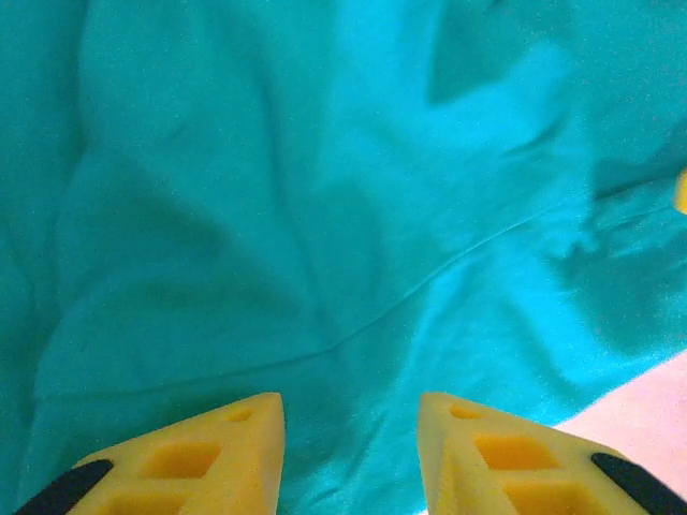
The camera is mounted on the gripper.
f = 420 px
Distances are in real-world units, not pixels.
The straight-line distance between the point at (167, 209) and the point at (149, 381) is 0.042 m.
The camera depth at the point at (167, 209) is 0.103 m.
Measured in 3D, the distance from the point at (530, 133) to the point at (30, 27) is 0.158 m.
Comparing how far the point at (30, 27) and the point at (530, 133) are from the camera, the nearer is the point at (30, 27).
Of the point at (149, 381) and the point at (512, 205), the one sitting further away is the point at (512, 205).
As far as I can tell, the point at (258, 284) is 0.114 m from the camera.
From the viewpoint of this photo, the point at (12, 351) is 0.090 m away.
